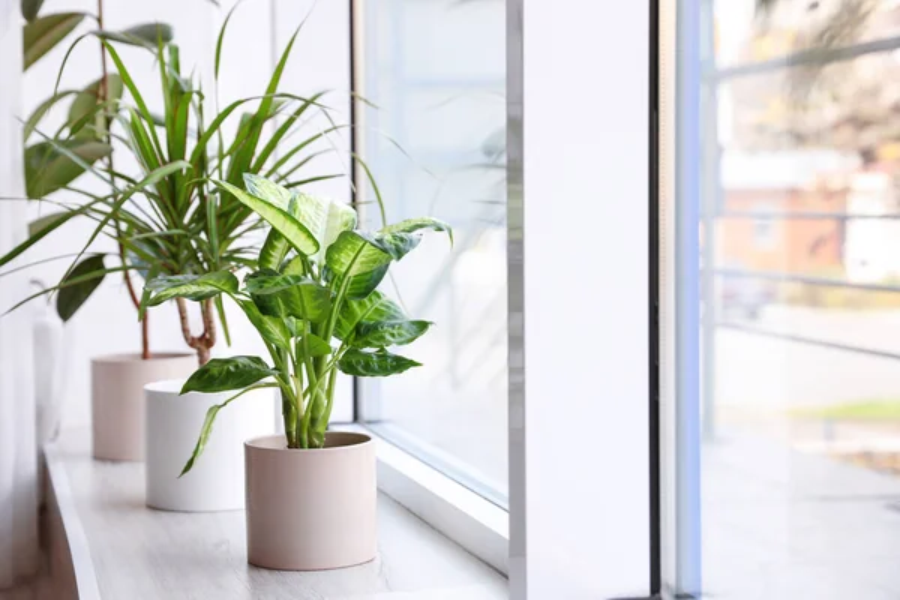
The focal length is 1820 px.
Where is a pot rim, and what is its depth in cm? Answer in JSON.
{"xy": [333, 449], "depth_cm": 187.3}
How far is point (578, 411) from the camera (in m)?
1.718
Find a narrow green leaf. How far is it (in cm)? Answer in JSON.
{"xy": [275, 219], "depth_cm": 177.2}
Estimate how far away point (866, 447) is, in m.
1.484
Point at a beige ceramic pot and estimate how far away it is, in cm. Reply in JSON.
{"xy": [311, 503], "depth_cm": 186.8}
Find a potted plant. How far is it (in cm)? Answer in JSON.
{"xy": [306, 366], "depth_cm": 187.0}
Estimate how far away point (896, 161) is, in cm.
145.3
